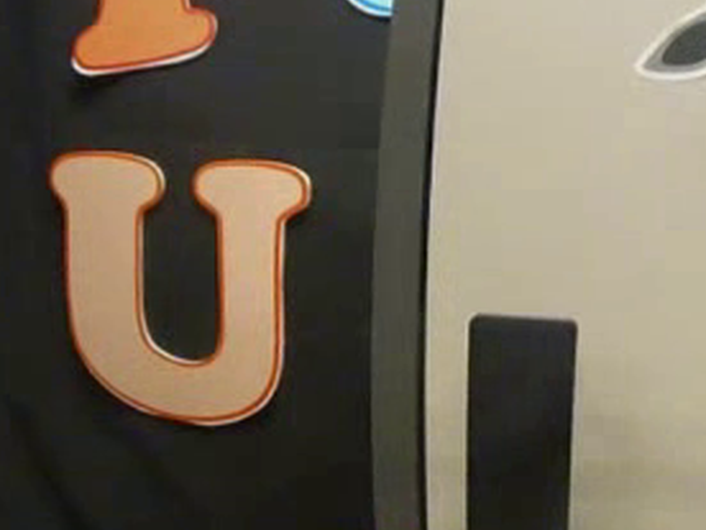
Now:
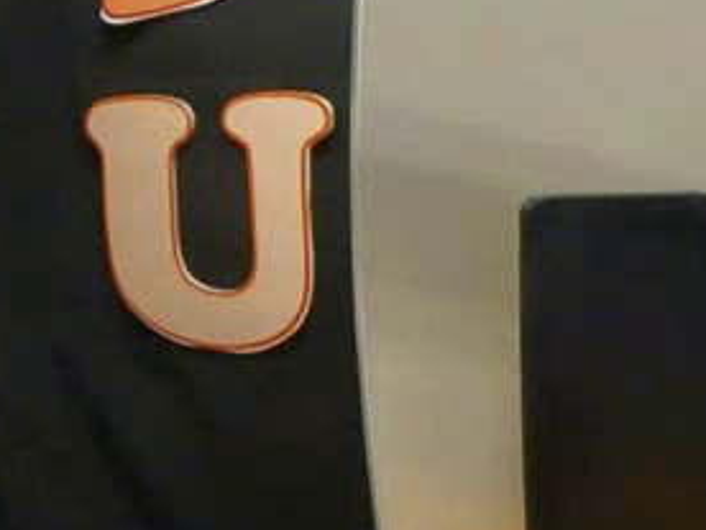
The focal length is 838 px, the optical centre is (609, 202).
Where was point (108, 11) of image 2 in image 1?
[80, 60]
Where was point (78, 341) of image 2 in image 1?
[33, 398]
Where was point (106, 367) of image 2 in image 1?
[62, 427]
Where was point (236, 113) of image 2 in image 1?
[208, 180]
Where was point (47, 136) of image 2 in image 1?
[10, 184]
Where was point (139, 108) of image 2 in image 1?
[107, 165]
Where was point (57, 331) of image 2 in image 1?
[12, 386]
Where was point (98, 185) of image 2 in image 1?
[61, 241]
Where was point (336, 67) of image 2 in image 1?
[303, 137]
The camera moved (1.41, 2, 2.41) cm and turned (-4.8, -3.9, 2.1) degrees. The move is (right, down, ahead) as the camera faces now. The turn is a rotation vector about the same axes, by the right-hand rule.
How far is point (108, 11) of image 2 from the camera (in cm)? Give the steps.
Same point in image 1: (80, 60)
Lens distortion: too large to triangulate
Depth by eye ≈ 79.3 cm
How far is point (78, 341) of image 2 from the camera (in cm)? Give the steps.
Same point in image 1: (33, 398)
Lens distortion: too large to triangulate
Depth by eye ≈ 79.3 cm
